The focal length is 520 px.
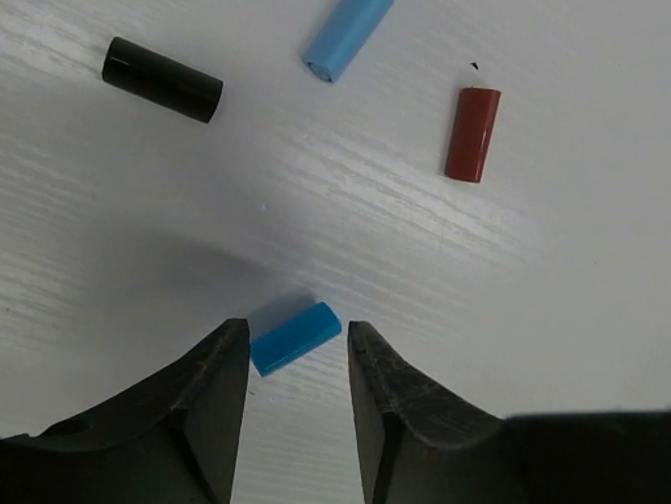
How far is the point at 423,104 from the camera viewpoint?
6.73 inches

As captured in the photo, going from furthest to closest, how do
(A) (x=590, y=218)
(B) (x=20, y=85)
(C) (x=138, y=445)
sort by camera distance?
(A) (x=590, y=218) → (B) (x=20, y=85) → (C) (x=138, y=445)

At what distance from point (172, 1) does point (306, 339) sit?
107mm

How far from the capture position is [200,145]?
151mm

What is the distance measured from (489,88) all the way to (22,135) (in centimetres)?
13.9

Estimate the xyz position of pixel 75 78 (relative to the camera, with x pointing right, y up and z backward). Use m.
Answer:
(-0.070, 0.047, -0.136)

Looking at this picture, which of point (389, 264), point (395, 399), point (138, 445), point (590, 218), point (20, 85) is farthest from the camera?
point (590, 218)

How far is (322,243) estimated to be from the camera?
171 mm

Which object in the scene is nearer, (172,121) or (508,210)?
(172,121)

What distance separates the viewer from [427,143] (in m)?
0.175

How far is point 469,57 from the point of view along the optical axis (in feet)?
0.565

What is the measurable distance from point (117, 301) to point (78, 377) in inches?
1.09

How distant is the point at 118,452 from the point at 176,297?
108mm

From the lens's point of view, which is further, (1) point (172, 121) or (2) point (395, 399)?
(1) point (172, 121)

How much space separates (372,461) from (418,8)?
134 mm

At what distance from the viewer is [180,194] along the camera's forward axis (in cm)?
15.3

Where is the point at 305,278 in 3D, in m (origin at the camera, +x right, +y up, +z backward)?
(-0.010, -0.009, -0.172)

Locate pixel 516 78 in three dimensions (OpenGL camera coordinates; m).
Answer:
(0.062, 0.059, -0.180)

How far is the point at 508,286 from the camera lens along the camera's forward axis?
20.1 centimetres

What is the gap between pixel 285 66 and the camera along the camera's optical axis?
0.504 feet

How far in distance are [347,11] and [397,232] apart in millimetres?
71

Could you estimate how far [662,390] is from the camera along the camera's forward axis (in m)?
0.247

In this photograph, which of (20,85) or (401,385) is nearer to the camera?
(401,385)
